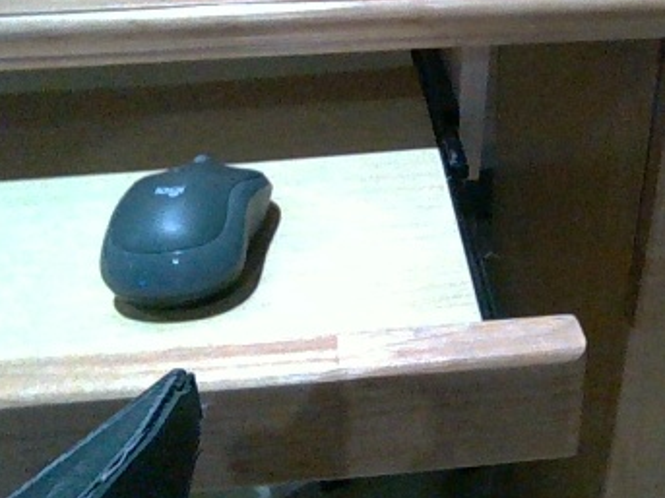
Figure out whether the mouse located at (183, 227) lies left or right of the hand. left
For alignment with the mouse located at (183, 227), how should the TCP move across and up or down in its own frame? 10.2 centimetres left / 6.9 centimetres down
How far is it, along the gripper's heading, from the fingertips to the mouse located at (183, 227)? roughly 16.4 centimetres
